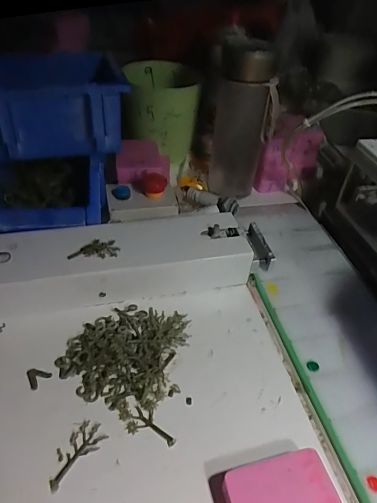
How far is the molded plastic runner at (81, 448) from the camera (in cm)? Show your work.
Edge pixels: (50, 491), (107, 435)
Actual span ≈ 5.8 cm
Apparent span = sqrt((107 - 50)^2 + (491 - 435)^2) = 80 px
Focal length ≈ 390 px
Depth = focal length * actual span / apparent span = 390 * 5.8 / 80 = 28.3 cm
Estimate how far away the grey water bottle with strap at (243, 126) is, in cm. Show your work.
Edge pixels: (255, 38), (237, 198)
Actual span ≈ 22.0 cm
Apparent span = sqrt((255 - 237)^2 + (198 - 38)^2) = 161 px
Depth = focal length * actual span / apparent span = 390 * 22.0 / 161 = 53.3 cm
